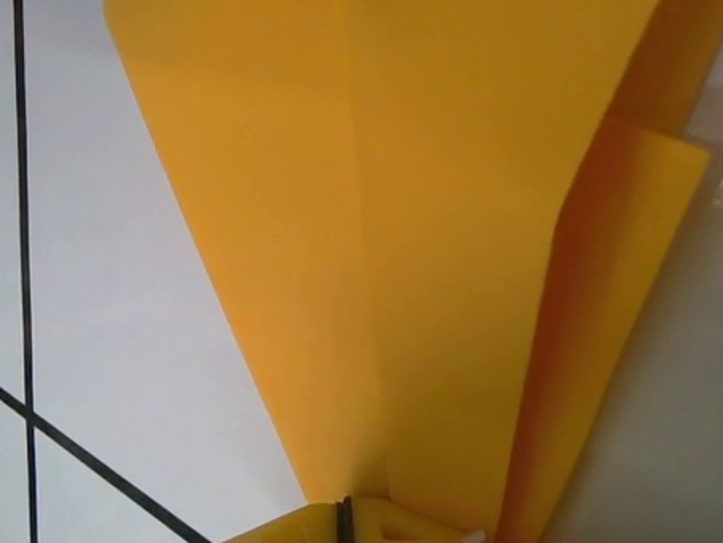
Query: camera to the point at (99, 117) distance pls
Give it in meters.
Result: 0.115 meters
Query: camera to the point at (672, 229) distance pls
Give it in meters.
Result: 0.063 meters
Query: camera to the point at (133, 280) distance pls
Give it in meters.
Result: 0.117 meters
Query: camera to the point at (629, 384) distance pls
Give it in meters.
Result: 0.069 meters
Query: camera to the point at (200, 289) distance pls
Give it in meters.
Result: 0.106 meters
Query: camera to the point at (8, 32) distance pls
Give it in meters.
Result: 0.128 meters
